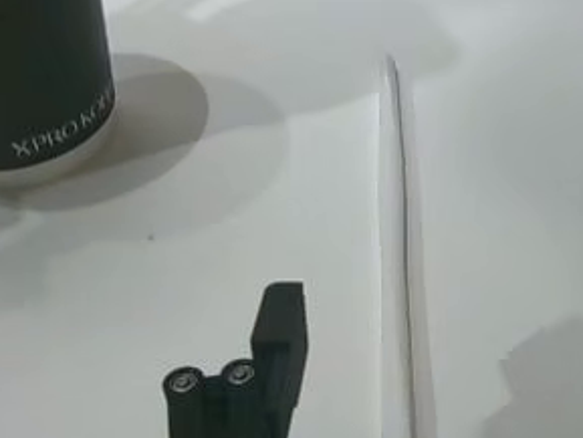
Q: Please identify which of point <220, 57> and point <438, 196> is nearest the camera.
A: Point <438, 196>.
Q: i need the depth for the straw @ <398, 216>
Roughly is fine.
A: Approximately 277 millimetres.
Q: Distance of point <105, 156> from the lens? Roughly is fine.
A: Approximately 314 millimetres.
